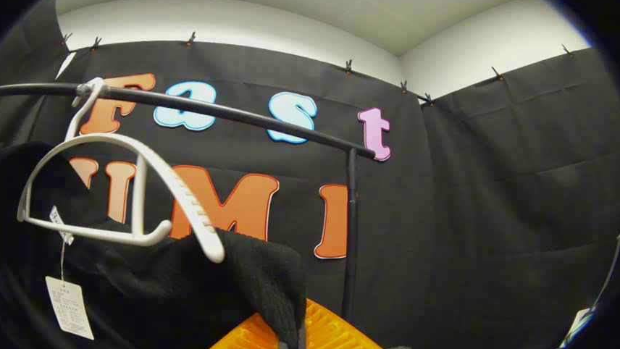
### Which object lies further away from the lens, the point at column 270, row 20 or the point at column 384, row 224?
point at column 270, row 20

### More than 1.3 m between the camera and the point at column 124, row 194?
no

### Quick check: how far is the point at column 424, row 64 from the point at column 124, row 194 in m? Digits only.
2.63

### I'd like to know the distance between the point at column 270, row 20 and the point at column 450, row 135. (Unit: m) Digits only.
1.69

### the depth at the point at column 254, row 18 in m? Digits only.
1.46

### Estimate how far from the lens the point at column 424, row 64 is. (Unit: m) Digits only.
1.92

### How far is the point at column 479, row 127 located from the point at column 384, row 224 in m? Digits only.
0.87

